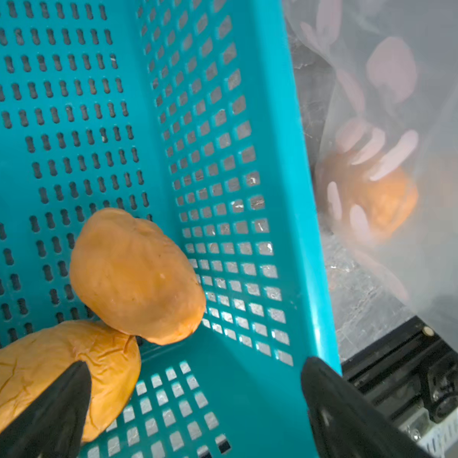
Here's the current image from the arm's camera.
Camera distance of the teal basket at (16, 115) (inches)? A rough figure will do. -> 6 inches
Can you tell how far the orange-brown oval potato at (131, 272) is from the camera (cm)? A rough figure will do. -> 13 centimeters
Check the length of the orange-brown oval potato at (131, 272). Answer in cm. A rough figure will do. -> 8 centimeters
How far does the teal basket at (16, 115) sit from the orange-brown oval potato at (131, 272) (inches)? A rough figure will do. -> 5 inches
